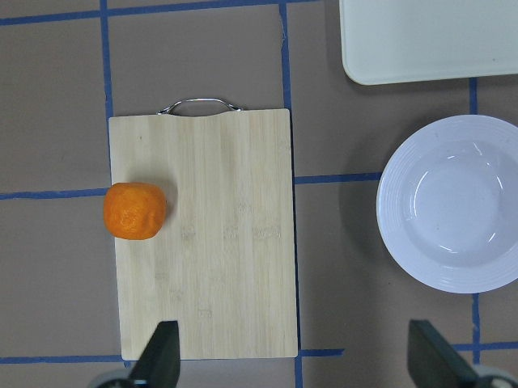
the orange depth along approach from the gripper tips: 11.0 inches.
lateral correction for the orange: Left by 6.4 inches.
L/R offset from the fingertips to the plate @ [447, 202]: Right by 9.0 inches.
